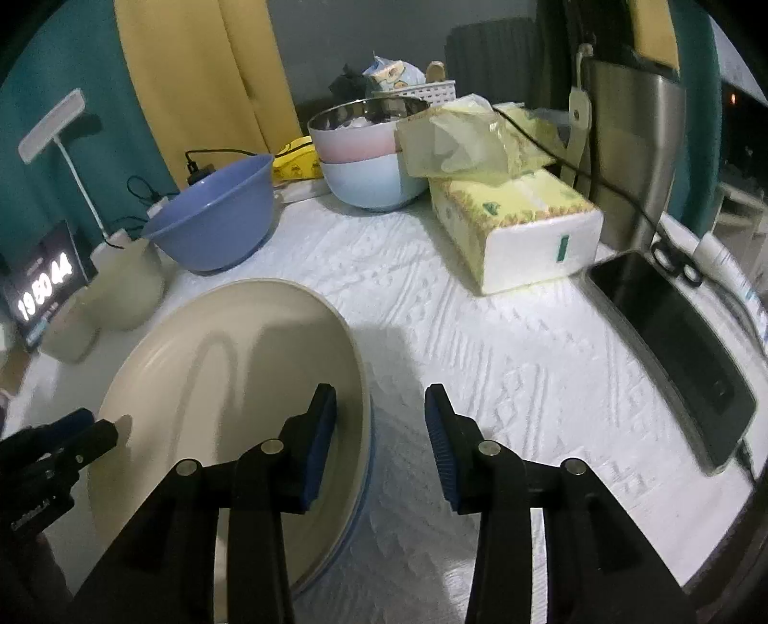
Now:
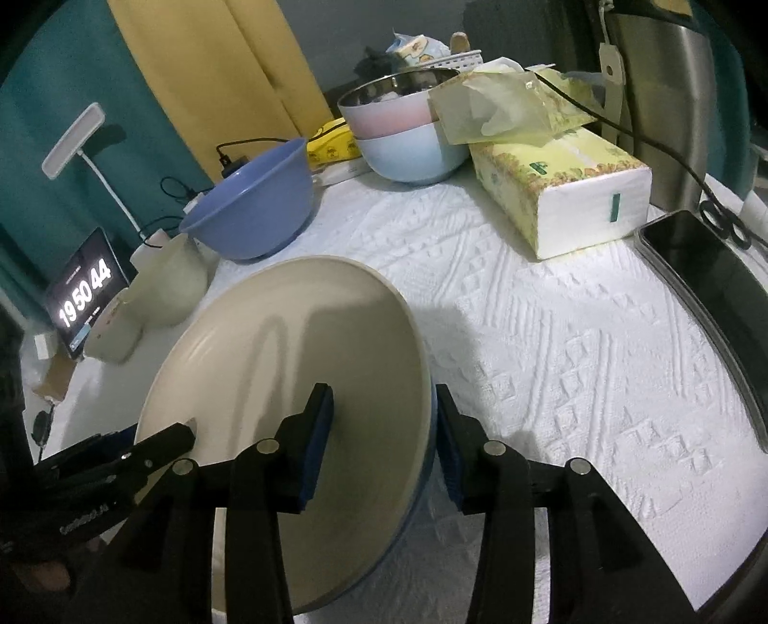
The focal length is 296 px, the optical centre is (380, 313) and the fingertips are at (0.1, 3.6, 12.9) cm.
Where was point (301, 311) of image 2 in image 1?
[253, 330]
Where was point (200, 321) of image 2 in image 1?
[157, 331]
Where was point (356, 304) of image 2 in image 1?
[305, 328]
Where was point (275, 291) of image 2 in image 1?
[229, 308]
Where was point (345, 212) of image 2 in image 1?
[303, 232]
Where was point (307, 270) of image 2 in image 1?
[261, 291]
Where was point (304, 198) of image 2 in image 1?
[265, 215]
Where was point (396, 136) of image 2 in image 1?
[359, 163]
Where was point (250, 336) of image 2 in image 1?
[203, 351]
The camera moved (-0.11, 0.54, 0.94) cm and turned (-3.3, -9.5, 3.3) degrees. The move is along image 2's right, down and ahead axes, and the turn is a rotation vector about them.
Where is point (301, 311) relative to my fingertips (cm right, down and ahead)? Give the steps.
In image 1: (253, 330)
Lens distortion: small
With the camera's turn undone = (253, 330) rotated by (3.3, 9.5, -3.3) degrees = (309, 318)
Parallax in x = 309 - 301 = 8 px, too small to triangulate
Depth by eye: about 17.1 cm
Right of the camera = (x - centre x) * depth / focal length = (301 - 380) * 17.1 / 296 = -4.6 cm
Down from the camera = (y - centre y) * depth / focal length = (311 - 313) * 17.1 / 296 = -0.1 cm
From the fingertips = (right, down, depth) - fingertips = (-4.6, -0.1, 17.1) - (0.1, 3.6, 12.9) = (-4.7, -3.7, 4.2) cm
Between the fingers? no
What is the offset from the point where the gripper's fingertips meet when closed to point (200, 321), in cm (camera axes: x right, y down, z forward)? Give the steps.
In image 1: (157, 331)
Lens distortion: too large to triangulate
Depth by eye: about 18.2 cm
Right of the camera: about -12.7 cm
Down from the camera: about 0.5 cm
From the fingertips = (right, down, depth) - fingertips = (-12.7, 0.5, 18.2) - (0.1, 3.6, 12.9) = (-12.8, -3.1, 5.3) cm
Between the fingers? no
